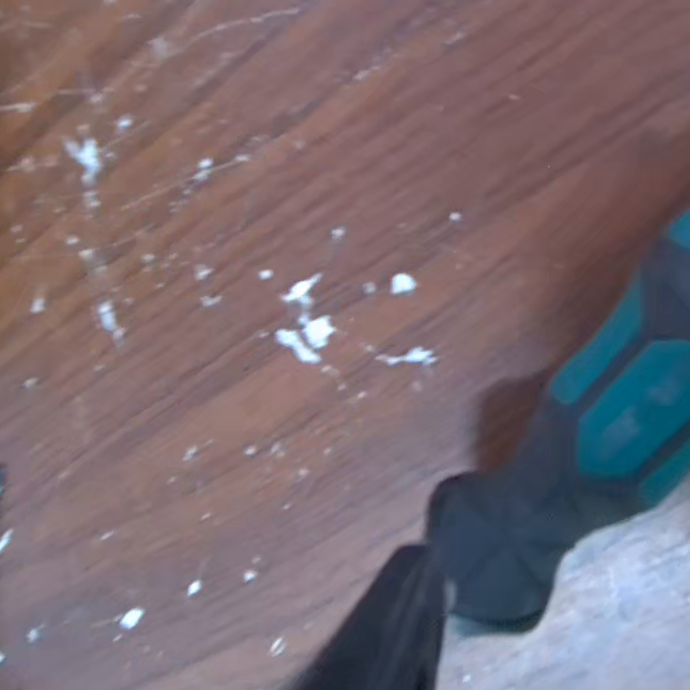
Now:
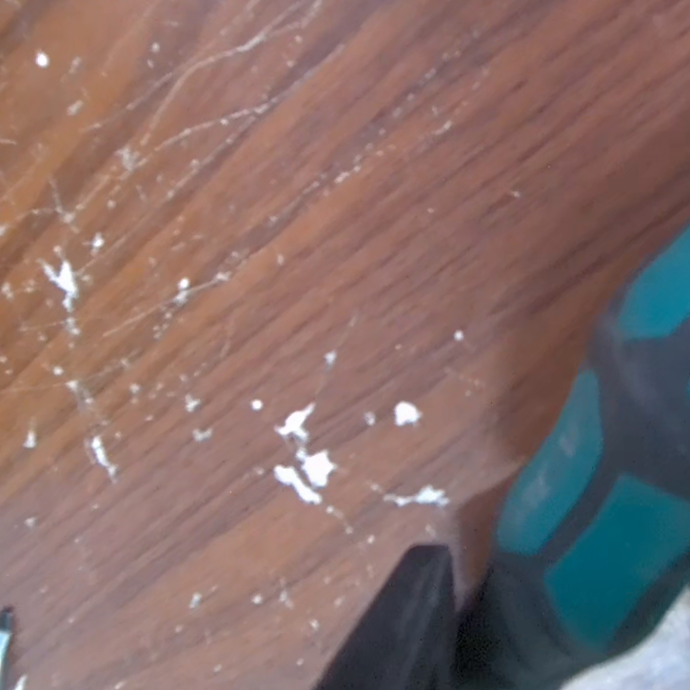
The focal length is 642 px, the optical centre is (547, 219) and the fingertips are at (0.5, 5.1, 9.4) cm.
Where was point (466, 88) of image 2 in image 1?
[478, 5]
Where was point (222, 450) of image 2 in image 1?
[228, 315]
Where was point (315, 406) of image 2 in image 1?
[320, 276]
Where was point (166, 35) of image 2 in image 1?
out of view
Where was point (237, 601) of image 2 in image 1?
[231, 453]
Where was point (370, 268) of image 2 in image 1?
[381, 155]
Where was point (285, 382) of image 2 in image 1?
[294, 254]
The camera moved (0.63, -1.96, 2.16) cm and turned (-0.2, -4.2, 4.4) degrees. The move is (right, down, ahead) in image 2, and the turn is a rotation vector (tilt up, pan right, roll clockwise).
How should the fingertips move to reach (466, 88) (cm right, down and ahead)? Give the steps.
Match in image 1: (478, 5)
Lens distortion: small, but non-square pixels can throw off triangulation
Estimated depth ~ 11.1 cm
Right of the camera ~ -1.4 cm
Down from the camera ~ -2.1 cm
Offset = (right, down, depth) - fingertips = (-1.4, -2.1, 11.1) - (0.5, 5.1, 9.4) = (-1.9, -7.2, 1.7) cm
Between the fingers? no
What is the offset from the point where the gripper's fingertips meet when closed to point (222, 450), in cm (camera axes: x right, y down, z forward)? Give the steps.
Match in image 1: (228, 315)
Lens distortion: small
Without the rotation = (228, 315) rotated by (0.2, 4.2, -4.4) degrees = (293, 331)
Parallax in y = 331 - 450 = -119 px
Pixels from centre = 331 - 219 = 112 px
Depth = (focal length * move down - pixels from centre * move ahead) / parallax = (642 * (-1.96) - 112 * 2.16) / (-119) = (-1258.32 - 241.92) / (-119) = -1500.24 / (-119) = 12.6 cm
Right of the camera ~ -6.4 cm
Down from the camera ~ 4.3 cm
Offset = (right, down, depth) - fingertips = (-6.4, 4.3, 12.6) - (0.5, 5.1, 9.4) = (-6.9, -0.8, 3.2) cm
Between the fingers? no
